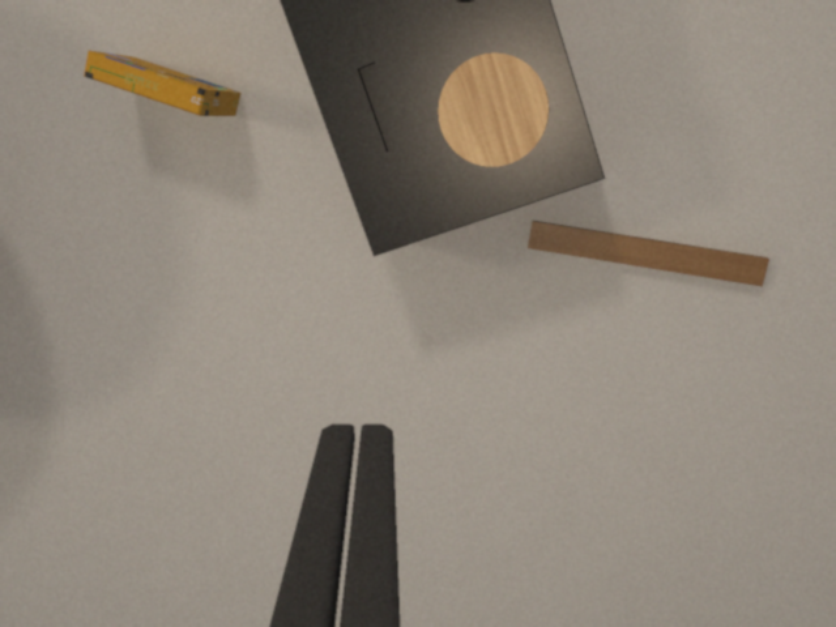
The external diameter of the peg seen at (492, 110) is 38 mm.
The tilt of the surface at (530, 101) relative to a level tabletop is 0°.
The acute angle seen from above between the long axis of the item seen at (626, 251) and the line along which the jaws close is 8°.
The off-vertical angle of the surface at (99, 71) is 89°.
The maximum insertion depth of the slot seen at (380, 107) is 4 mm.
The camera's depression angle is 73°.
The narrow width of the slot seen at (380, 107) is 7 mm.
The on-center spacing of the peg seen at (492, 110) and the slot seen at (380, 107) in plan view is 43 mm.
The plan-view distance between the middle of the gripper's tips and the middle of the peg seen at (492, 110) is 50 mm.
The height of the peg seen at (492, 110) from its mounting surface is 14 mm.
